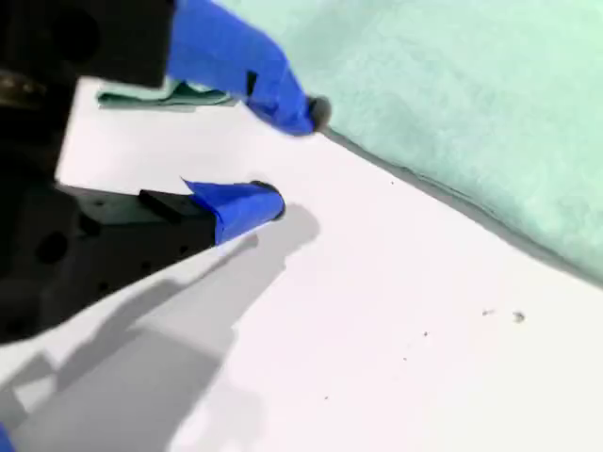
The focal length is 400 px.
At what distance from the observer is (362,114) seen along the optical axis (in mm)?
148

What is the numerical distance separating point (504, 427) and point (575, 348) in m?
0.026

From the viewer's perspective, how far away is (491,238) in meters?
0.120

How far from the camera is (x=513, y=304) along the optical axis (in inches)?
4.20

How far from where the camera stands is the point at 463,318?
107mm

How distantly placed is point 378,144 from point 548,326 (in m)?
0.079

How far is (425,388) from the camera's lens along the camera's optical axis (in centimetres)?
9.9

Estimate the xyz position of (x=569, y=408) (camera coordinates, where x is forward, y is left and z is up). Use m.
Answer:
(0.091, -0.054, -0.046)

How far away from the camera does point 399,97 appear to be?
5.72 inches

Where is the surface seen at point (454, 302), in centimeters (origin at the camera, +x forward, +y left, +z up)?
(11.0, -3.6, -2.5)

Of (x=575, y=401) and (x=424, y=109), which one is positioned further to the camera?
(x=424, y=109)

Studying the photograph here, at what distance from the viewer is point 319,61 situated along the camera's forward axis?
16.1 cm

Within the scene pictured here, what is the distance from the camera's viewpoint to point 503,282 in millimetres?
111

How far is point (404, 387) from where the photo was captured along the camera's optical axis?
10.0 cm

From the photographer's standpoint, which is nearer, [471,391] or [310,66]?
[471,391]

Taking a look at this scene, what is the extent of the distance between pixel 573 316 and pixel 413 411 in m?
0.047

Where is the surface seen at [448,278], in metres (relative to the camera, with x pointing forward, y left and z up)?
(0.115, -0.036, -0.019)

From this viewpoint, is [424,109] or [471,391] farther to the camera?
[424,109]

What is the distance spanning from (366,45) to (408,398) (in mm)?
134

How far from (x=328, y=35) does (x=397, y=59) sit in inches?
1.28
